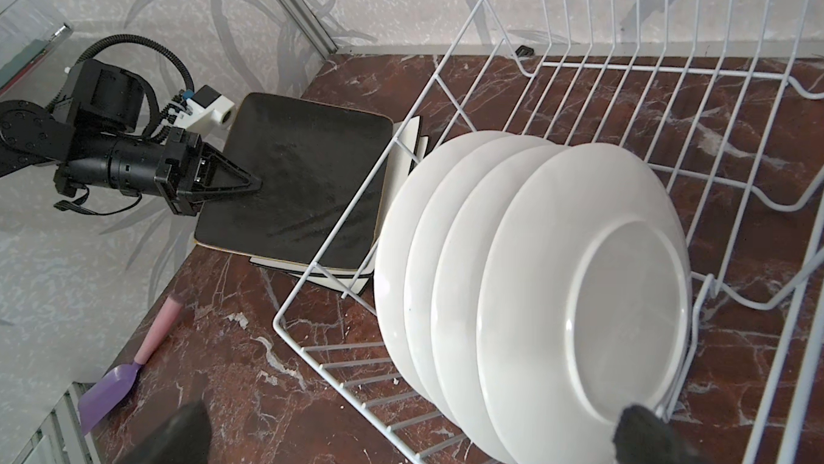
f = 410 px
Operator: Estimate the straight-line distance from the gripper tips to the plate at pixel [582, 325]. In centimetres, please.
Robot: 15.6 cm
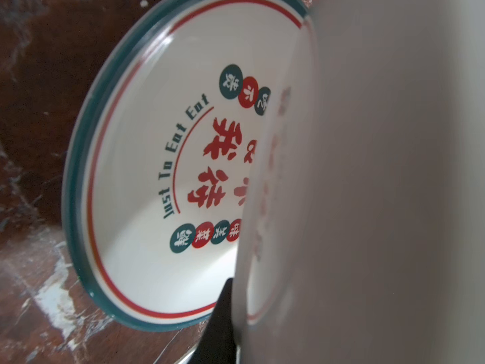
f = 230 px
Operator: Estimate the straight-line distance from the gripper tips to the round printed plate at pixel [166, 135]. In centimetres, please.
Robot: 7.8 cm
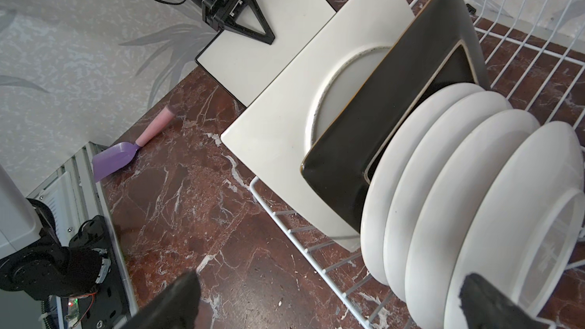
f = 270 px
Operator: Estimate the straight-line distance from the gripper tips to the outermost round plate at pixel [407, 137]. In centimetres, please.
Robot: 13.2 cm
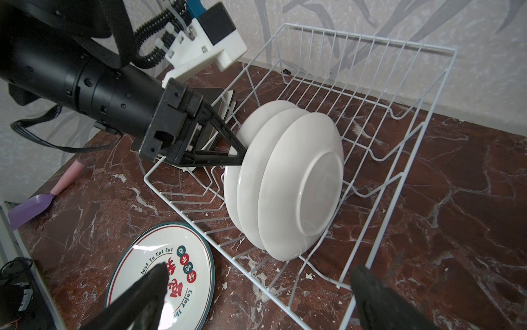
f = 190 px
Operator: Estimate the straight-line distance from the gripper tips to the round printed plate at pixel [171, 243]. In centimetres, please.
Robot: 32.8 cm
